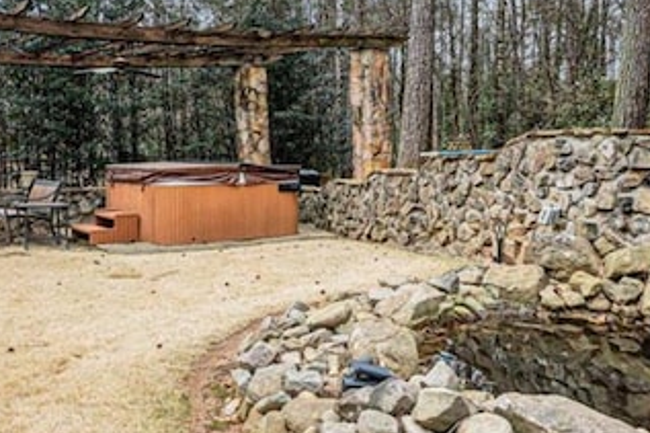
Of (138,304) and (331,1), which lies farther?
(331,1)

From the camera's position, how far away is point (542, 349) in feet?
11.9

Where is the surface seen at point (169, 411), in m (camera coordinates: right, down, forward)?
(-0.65, 0.81, 2.92)

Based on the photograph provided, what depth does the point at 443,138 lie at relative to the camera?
1228cm

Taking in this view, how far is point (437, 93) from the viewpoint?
12603mm

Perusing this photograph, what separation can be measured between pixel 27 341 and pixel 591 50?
939 cm

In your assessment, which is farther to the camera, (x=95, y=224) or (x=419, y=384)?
(x=95, y=224)

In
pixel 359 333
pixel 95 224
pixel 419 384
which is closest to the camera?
pixel 419 384

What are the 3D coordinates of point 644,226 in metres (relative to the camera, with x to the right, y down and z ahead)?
(2.31, 0.07, 4.62)

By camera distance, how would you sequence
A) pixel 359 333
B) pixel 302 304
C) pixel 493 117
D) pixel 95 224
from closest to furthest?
pixel 359 333 → pixel 302 304 → pixel 95 224 → pixel 493 117

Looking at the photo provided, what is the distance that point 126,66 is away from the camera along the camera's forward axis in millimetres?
9243

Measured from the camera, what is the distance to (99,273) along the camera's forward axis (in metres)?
6.00

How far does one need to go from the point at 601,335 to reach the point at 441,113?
924 centimetres

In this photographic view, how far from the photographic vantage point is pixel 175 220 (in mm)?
7881

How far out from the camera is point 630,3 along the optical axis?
574 cm

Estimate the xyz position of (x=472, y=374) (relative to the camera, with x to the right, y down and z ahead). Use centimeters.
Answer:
(72, 76, 322)

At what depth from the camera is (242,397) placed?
9.60ft

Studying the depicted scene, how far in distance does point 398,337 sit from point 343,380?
550 millimetres

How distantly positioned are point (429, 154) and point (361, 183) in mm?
1402

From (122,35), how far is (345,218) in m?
3.52

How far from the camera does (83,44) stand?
10294 millimetres

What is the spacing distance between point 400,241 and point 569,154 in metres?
2.72

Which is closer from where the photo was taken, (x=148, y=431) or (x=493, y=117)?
(x=148, y=431)
